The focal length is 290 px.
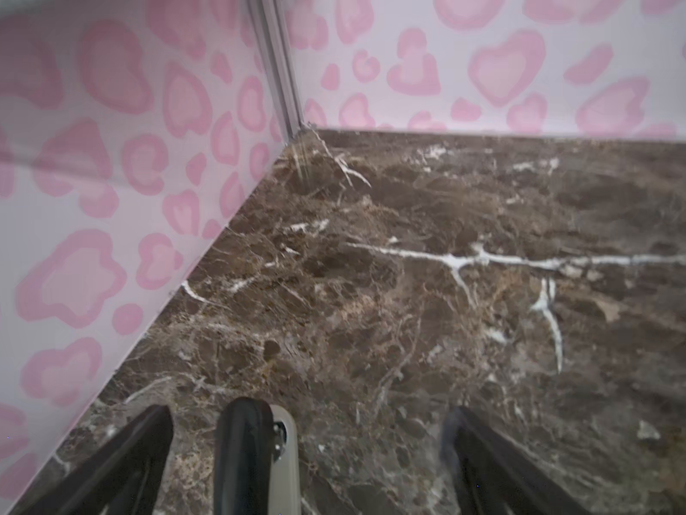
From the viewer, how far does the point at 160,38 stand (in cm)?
27.4

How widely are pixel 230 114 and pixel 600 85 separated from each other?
16.66 inches

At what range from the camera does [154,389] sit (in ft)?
0.74

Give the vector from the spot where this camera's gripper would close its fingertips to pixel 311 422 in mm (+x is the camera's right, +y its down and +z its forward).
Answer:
(-11, 59, 108)

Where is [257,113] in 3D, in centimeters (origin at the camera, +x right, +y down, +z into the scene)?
(-13.1, -20.2, 41.9)

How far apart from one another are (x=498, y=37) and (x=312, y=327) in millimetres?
355

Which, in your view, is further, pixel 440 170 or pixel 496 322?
pixel 440 170

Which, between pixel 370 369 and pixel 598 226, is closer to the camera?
pixel 370 369

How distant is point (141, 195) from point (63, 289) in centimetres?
11.1

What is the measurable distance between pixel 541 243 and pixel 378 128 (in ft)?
0.86

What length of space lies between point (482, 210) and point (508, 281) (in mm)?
81

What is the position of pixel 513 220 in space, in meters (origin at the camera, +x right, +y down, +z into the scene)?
(0.158, -0.033, 0.296)

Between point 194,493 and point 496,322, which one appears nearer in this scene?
point 194,493

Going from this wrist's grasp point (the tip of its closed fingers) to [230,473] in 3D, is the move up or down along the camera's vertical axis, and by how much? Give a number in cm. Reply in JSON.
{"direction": "down", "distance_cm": 5.1}

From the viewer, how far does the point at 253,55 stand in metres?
0.39

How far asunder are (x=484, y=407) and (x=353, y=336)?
0.318 feet

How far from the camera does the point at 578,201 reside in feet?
0.99

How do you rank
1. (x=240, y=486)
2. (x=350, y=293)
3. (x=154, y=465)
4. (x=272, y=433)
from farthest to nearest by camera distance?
1. (x=350, y=293)
2. (x=272, y=433)
3. (x=240, y=486)
4. (x=154, y=465)

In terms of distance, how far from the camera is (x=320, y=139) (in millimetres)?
442

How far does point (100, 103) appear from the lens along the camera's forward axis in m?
0.23

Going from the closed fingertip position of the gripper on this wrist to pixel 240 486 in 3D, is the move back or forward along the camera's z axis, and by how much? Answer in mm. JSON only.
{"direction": "forward", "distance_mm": 42}

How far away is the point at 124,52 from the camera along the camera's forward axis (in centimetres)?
24.6

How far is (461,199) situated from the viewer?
324 millimetres

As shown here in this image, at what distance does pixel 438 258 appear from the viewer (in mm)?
278

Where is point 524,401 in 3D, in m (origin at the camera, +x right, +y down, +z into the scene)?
(0.114, 0.087, 0.202)

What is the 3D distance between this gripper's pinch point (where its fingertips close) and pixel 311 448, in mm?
122

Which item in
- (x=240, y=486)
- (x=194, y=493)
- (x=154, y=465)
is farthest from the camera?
(x=194, y=493)
